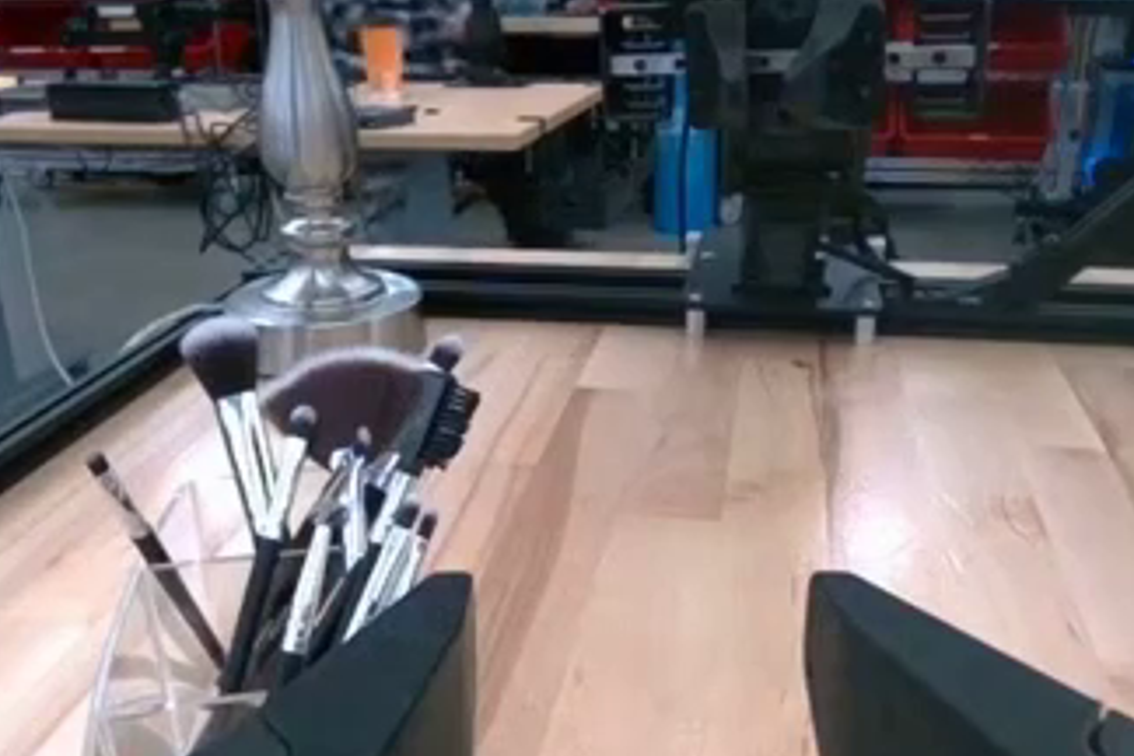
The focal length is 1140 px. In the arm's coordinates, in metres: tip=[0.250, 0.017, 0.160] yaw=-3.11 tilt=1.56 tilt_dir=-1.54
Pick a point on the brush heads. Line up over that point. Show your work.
Brush heads: pixel (334, 425)
Where the gripper would land: below the image
Gap right in the image ~ -0.069 m
Gap up in the image ~ 0.198 m
Image right, in the arm's axes = (cos(yaw), sin(yaw)) = (cos(-3.11), sin(-3.11)) = (-1.000, -0.032)
Image up, in the arm's axes = (-sin(yaw), cos(yaw)) = (0.032, -1.000)
Move = gap right * image right + gap up * image up = -0.069 * (-1.000, -0.032) + 0.198 * (0.032, -1.000) = (0.075, -0.196) m
Target = tip + move = (0.250, 0.017) + (0.075, -0.196) = (0.325, -0.179) m
Distance to move = sqrt(0.075**2 + (-0.196)**2) = 0.210 m
Already lined up (within 0.02 m)? 0.210 >= 0.02, so no
